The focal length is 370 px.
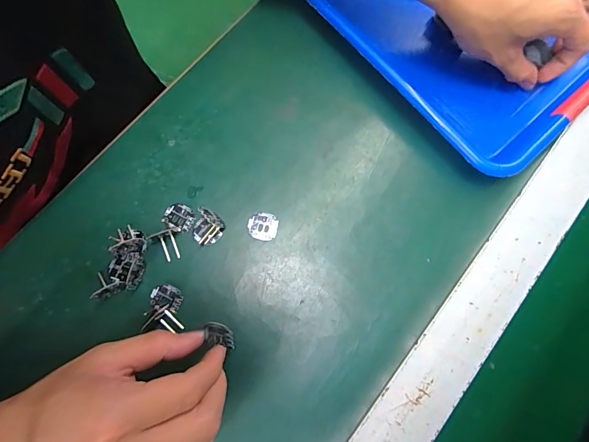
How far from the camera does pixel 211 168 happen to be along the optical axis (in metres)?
0.319

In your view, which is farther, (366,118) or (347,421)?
(366,118)

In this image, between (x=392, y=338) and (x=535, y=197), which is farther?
(x=535, y=197)

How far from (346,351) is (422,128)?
8.00 inches

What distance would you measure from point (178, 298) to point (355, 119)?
8.39 inches

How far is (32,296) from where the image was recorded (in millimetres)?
288

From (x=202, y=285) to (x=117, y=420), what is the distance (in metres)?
0.124

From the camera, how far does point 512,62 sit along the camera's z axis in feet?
0.998

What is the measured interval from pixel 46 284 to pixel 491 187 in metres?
0.374

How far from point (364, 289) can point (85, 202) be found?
241 mm

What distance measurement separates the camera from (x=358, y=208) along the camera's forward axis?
0.320 m

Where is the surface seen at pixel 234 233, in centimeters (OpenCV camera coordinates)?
(-4.9, 1.0, 30.7)

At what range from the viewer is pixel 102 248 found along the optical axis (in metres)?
0.300

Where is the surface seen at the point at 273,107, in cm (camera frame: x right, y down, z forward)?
(-1.9, -10.2, 33.7)

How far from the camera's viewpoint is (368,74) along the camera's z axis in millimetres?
345

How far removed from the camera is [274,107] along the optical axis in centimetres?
33.7

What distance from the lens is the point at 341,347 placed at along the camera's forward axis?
28.9 cm

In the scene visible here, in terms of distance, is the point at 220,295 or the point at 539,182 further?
the point at 539,182

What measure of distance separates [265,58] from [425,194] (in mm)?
191

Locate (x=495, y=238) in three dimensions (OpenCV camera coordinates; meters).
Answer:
(0.171, 0.015, 0.319)

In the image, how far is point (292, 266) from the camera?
304mm
